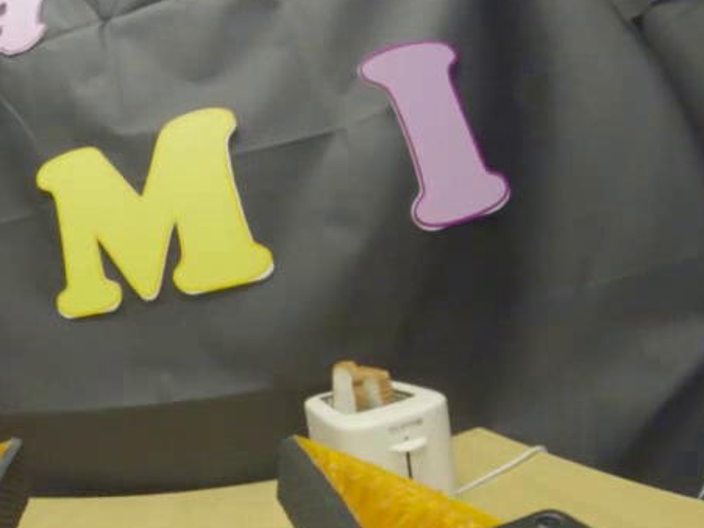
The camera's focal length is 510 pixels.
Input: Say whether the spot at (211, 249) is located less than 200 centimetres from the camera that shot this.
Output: Yes
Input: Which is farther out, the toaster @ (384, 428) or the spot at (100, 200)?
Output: The spot at (100, 200)
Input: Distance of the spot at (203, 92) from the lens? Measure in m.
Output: Roughly 0.770 metres
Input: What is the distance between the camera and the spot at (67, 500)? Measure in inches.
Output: Roughly 25.9 inches
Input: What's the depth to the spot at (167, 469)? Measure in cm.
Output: Roughly 69.9 centimetres
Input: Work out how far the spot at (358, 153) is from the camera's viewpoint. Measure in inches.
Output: Roughly 29.2 inches
